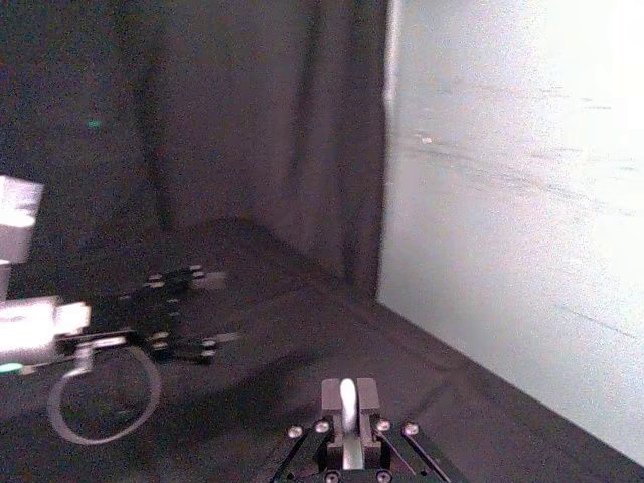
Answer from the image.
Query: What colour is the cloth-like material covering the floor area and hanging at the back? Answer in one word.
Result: Black
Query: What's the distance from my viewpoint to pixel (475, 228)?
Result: About 77.6 centimetres.
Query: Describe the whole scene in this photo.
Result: A dark gripper at the bottom of the view has its jaws closed around a slim, pale item. On the left is part of another robot arm, white with a black open gripper and a ring-shaped part hanging below it. Dark fabric covers the surface and the background, and a pale, scuffed panel stands on the right.
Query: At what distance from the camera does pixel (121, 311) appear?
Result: Somewhere near 36.3 centimetres.
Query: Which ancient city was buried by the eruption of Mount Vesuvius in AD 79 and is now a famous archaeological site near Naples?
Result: Pompeii
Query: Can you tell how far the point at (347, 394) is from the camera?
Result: I'd estimate 14.9 centimetres.
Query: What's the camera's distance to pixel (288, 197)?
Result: Roughly 90.9 centimetres.
